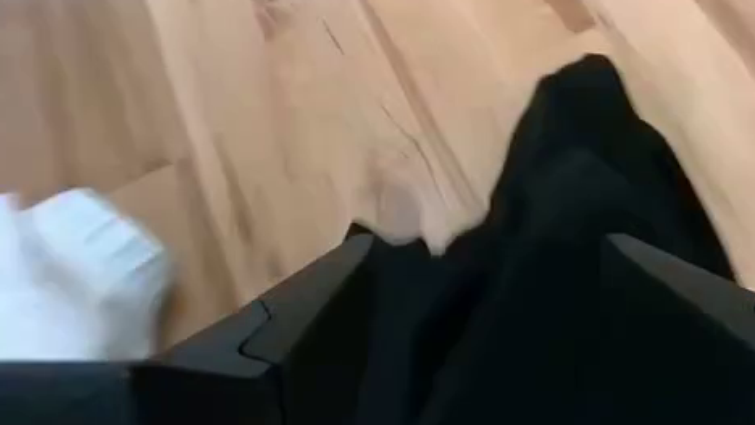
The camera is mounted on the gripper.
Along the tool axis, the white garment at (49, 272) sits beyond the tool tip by 1.8 inches.
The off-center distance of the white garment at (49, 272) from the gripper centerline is 5.4 inches to the left.
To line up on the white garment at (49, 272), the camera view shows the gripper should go down.
